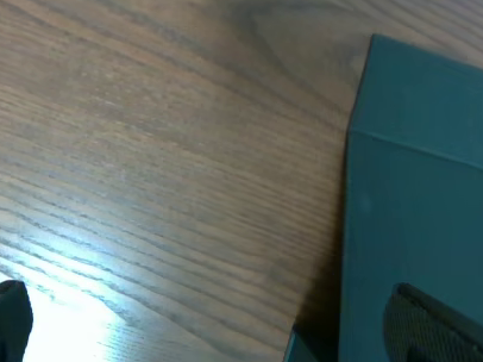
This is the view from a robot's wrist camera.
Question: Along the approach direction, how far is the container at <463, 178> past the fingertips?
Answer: I'd say 20.4 cm.

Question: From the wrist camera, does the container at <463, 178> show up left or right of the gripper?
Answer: Right, judging by the image.

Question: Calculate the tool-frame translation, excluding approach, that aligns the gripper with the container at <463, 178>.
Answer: Move 21.0 cm to the right and 7.2 cm down.

